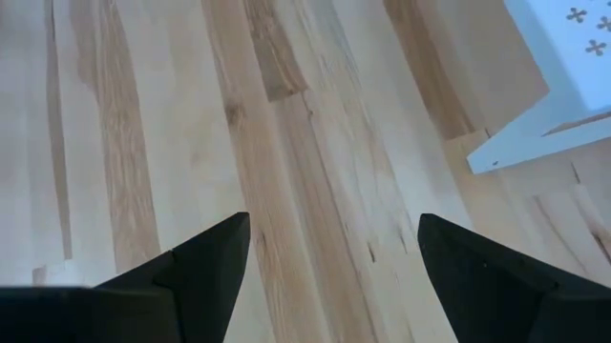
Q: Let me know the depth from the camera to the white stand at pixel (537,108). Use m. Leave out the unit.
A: 0.146
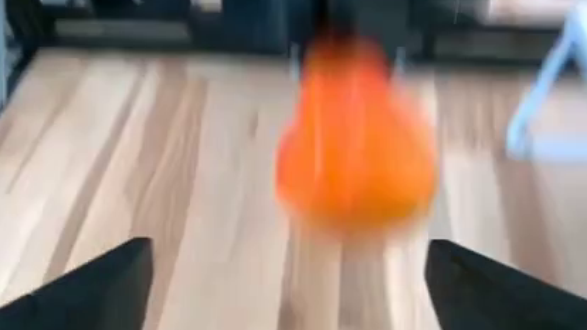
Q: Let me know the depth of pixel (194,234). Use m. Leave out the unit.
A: 0.377
